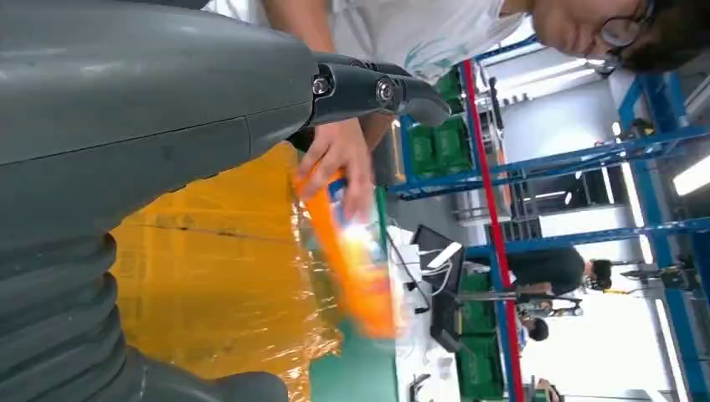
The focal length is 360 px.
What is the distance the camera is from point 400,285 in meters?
0.76

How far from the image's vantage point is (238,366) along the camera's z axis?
361mm

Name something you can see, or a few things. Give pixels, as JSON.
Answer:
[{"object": "crinkled yellow sheet", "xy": [217, 277]}]
